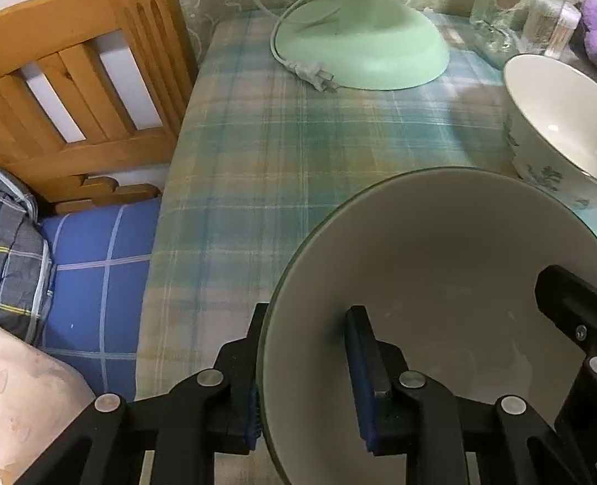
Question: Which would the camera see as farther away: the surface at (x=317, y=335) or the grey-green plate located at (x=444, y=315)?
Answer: My answer is the grey-green plate located at (x=444, y=315).

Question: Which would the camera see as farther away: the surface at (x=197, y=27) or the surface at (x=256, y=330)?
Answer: My answer is the surface at (x=197, y=27).

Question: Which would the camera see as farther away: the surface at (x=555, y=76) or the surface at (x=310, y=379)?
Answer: My answer is the surface at (x=555, y=76).

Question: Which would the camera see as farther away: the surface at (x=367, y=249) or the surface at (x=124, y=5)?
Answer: My answer is the surface at (x=124, y=5).

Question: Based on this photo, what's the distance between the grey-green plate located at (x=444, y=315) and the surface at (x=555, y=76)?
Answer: About 20.8 cm apart.

